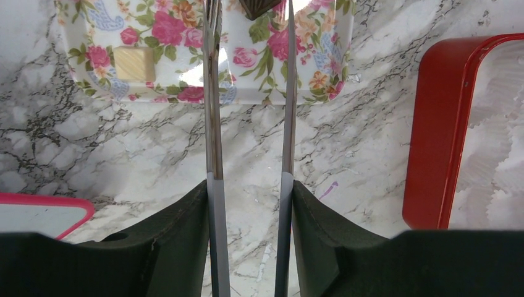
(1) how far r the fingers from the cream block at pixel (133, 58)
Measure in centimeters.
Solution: The gap is 13.6 cm.
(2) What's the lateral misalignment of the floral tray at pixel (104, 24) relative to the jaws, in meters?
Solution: Just about 0.114 m to the left.
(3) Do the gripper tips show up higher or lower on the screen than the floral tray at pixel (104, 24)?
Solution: The gripper tips are lower in the frame.
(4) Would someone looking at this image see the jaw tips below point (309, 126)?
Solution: Yes.
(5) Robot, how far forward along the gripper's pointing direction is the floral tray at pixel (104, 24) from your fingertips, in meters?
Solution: 0.125 m ahead.
